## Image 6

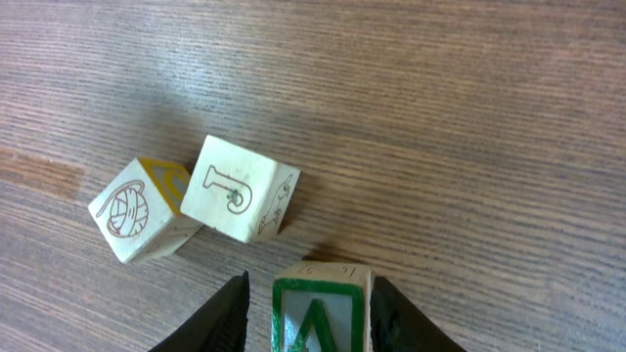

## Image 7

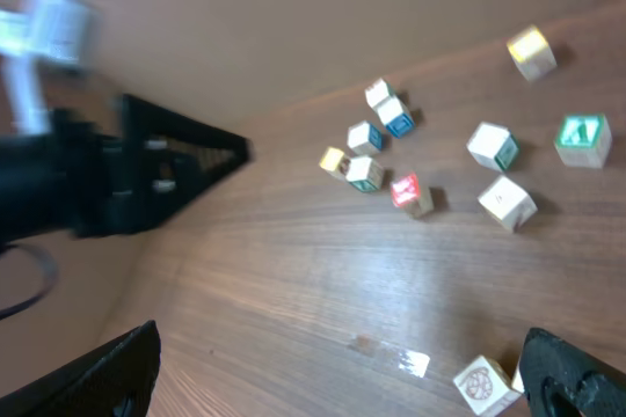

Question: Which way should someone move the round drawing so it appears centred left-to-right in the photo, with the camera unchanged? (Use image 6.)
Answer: right

